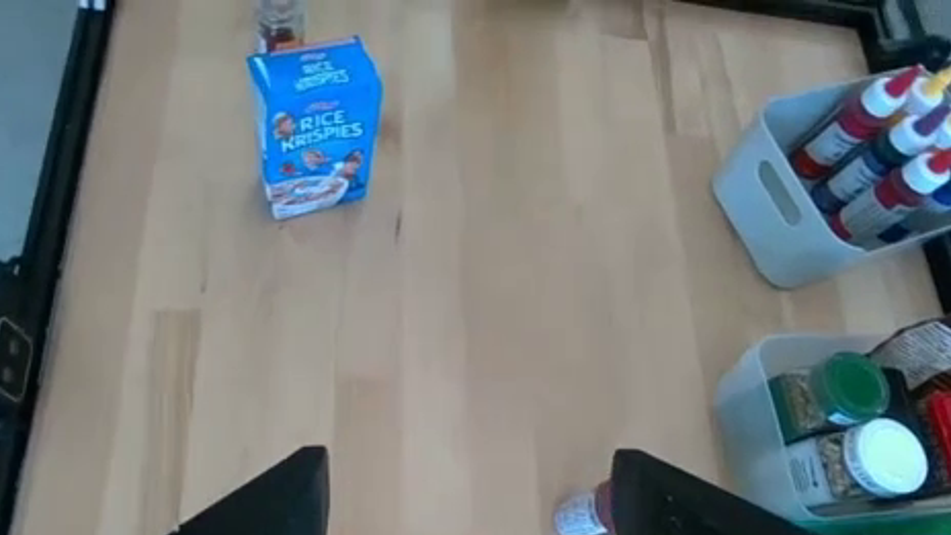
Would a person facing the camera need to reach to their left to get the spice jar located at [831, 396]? yes
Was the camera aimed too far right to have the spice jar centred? no
